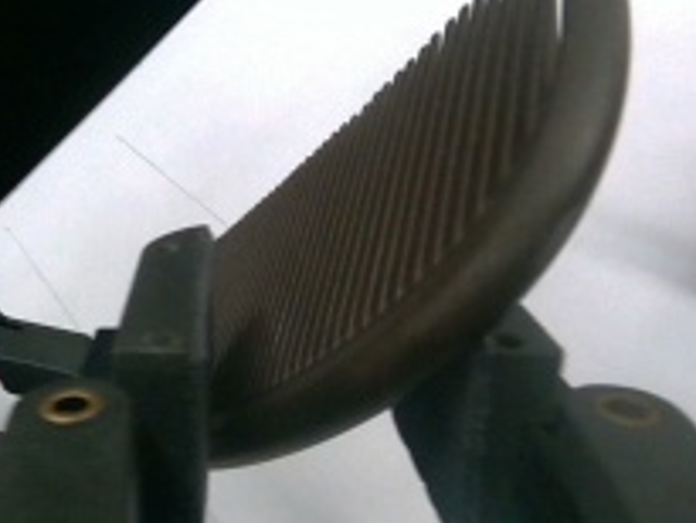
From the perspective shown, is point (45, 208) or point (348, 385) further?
point (45, 208)

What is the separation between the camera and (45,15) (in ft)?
3.239

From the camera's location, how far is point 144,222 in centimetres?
40.5

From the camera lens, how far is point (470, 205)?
7.6 centimetres

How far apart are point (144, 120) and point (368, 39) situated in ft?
0.507

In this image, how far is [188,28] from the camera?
49.5 centimetres

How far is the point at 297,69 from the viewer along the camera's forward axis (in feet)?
1.369

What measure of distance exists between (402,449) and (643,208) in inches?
4.77

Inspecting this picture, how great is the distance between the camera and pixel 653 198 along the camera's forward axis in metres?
0.281

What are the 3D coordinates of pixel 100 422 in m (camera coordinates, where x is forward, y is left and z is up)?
(0.066, 0.023, -0.015)

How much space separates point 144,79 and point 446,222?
17.80 inches

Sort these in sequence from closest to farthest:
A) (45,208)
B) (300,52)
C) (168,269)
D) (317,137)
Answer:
1. (168,269)
2. (317,137)
3. (300,52)
4. (45,208)

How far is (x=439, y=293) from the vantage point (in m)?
0.074

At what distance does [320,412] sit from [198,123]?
376 mm

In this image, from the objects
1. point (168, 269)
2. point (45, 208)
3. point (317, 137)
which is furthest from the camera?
point (45, 208)

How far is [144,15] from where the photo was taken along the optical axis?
1.088 meters

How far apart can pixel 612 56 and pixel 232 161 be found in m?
0.338

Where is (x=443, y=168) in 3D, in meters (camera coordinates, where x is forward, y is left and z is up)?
(0.083, -0.010, 0.010)

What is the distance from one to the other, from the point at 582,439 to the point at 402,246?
0.026 meters

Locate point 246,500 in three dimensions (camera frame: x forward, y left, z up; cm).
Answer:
(28.3, 4.0, -9.2)

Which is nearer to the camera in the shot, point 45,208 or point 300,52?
point 300,52

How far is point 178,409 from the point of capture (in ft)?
0.238
